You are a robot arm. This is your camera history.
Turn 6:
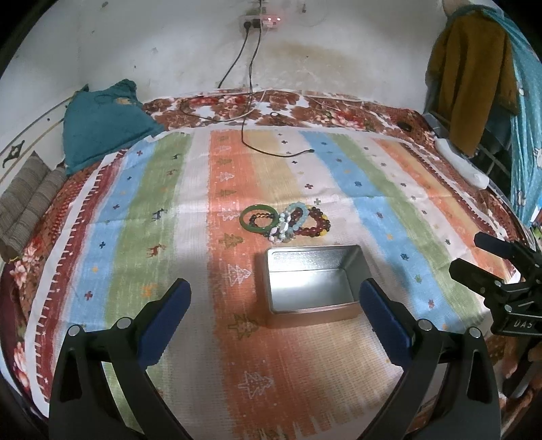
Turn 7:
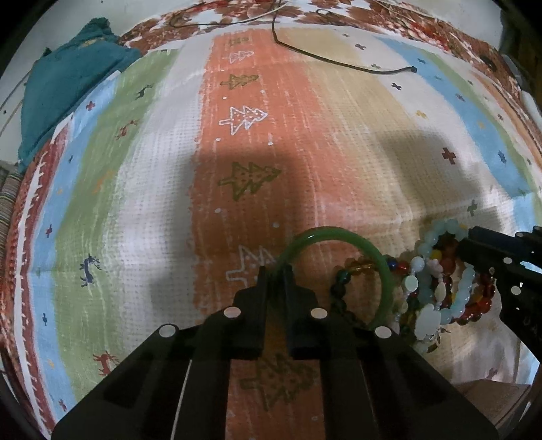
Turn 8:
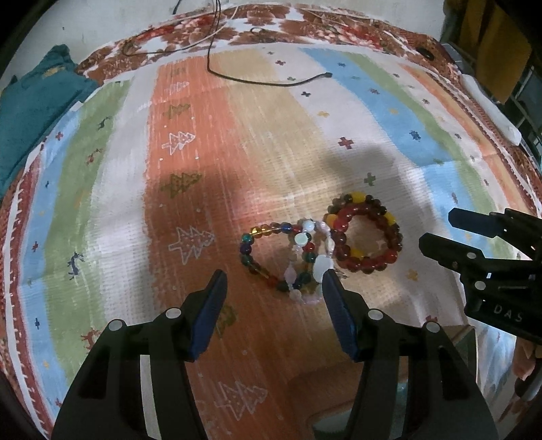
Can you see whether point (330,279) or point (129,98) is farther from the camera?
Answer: point (129,98)
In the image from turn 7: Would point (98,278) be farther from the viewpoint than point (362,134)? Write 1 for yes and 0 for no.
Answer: 0
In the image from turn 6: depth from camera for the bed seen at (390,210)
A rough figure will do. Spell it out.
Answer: forty-six centimetres
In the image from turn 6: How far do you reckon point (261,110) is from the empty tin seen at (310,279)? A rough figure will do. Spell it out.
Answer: seventy-seven centimetres
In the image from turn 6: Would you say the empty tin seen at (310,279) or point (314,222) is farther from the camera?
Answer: point (314,222)
